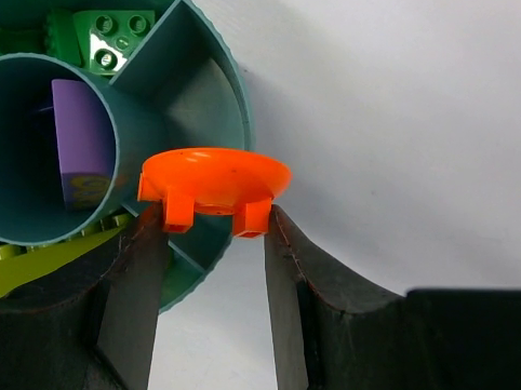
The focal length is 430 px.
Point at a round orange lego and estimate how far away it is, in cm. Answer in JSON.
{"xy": [213, 182], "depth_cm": 12.4}
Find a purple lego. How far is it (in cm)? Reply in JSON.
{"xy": [85, 142], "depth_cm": 13.5}
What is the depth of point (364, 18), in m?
0.243
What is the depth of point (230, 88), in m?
0.233
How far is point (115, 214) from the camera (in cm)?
17.8
